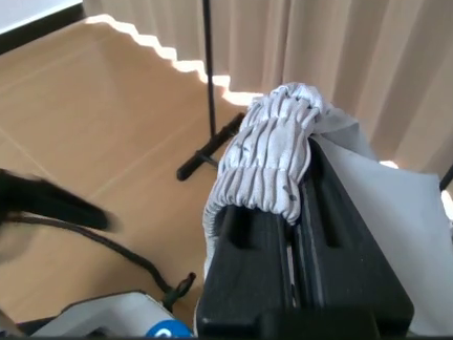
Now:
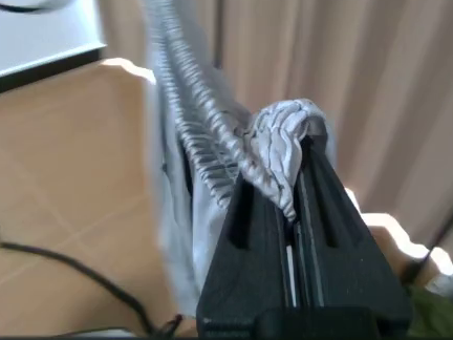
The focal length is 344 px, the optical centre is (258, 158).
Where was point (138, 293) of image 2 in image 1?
[150, 254]
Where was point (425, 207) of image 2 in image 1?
[429, 151]
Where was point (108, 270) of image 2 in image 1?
[118, 234]
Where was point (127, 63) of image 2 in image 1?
[111, 19]
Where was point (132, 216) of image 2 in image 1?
[135, 180]
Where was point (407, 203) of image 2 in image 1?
[412, 145]
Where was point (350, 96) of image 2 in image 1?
[351, 40]
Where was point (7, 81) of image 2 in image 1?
out of view
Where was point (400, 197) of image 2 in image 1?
[405, 140]
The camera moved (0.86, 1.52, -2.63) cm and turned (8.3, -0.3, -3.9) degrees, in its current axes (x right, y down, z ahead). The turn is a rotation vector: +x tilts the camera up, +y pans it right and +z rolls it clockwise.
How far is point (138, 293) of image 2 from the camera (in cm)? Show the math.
Match in image 1: (150, 254)
Lens distortion: small
Corrected for the turn = (150, 254) rotated by (-8.3, 0.3, 3.9) degrees = (138, 302)
Shift in y = 302 - 293 = 9 px, too small to triangulate
Depth ≈ 101.5 cm
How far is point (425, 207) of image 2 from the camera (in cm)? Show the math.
Match in image 1: (429, 151)
Lens distortion: small
Corrected for the turn = (429, 151) rotated by (-8.3, 0.3, 3.9) degrees = (431, 213)
Shift in x = 431 - 425 = 6 px, too small to triangulate
Depth ≈ 111.0 cm
